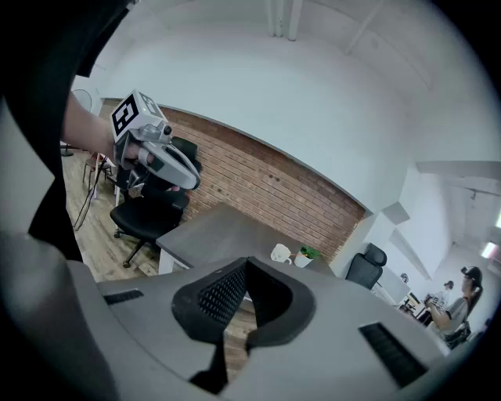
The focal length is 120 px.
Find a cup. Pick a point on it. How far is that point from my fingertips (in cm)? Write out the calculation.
Where the fingertips would meet: pixel (243, 255), depth: about 10.7 cm
Cup: pixel (281, 253), depth: about 62.7 cm
Forward = object depth - fingertip depth = 62.7 - 10.7 = 52.0 cm
Right of the fingertips: about 18.0 cm
Down from the fingertips: about 25.3 cm
Total distance = sqrt(forward^2 + right^2 + down^2) = sqrt(52.0^2 + 18.0^2 + 25.3^2) = 60.6 cm
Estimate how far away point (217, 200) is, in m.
1.17
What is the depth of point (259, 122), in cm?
87.6
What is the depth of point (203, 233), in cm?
58.7
